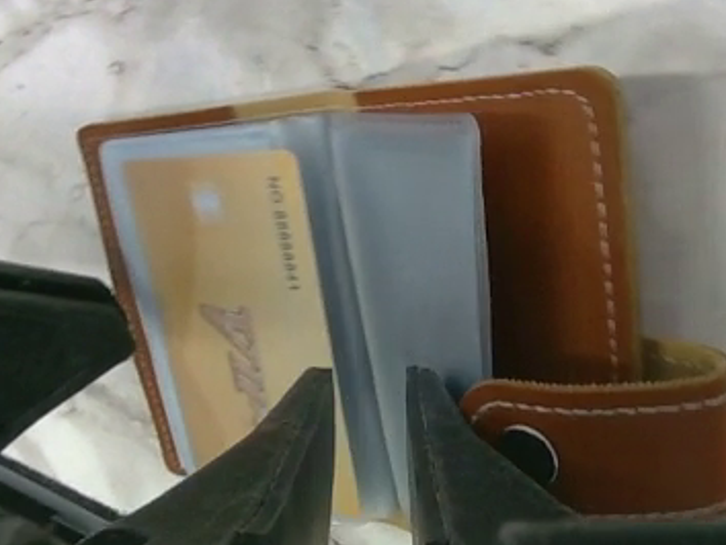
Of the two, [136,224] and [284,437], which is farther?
[136,224]

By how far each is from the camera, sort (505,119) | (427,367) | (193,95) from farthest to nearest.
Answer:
(193,95) > (427,367) > (505,119)

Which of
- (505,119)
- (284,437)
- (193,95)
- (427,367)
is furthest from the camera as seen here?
(193,95)

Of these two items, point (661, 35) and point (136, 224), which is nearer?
point (661, 35)

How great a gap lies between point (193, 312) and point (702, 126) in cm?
12.1

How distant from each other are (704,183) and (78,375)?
135 mm

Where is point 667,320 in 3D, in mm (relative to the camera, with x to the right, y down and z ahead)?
(55, 9, 141)

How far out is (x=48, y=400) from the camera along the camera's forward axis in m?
0.178

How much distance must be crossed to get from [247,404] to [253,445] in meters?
0.092

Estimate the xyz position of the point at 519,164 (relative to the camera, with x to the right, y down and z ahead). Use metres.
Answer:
(0.025, -0.017, 0.126)

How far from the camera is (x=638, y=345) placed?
0.125 meters

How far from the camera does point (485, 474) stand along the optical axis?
0.091m

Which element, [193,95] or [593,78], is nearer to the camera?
[593,78]

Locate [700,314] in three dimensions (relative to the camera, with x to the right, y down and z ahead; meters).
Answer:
(0.059, 0.007, 0.138)

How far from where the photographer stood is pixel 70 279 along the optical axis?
189mm

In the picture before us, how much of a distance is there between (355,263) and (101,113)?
0.335 feet

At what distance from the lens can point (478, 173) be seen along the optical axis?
0.413 ft

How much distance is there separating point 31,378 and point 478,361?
99 millimetres

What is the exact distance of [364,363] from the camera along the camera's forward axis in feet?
0.533

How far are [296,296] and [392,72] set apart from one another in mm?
49

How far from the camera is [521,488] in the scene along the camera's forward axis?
8.7cm

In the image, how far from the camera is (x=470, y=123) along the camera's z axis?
0.123 m

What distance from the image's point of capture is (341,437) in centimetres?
17.2
